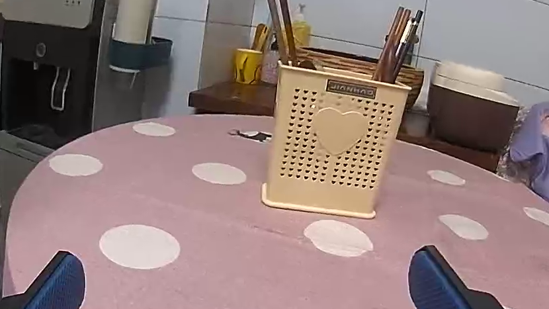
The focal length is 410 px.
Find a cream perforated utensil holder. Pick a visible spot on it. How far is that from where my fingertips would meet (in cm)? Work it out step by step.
Where the fingertips would meet: at (245, 242), depth ≈ 13.1 cm
Cream perforated utensil holder: at (335, 120), depth ≈ 41.1 cm
Forward = object depth - fingertip depth = 41.1 - 13.1 = 28.0 cm
Right of the fingertips ≈ 9.2 cm
Down from the fingertips ≈ -5.1 cm
Total distance = √(forward² + right² + down²) = √(28.0² + 9.2² + (-5.1)²) = 29.9 cm
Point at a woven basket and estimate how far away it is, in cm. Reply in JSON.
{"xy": [350, 61], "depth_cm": 92.5}
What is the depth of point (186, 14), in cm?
104.7
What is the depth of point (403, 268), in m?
0.341
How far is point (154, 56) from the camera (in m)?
0.947
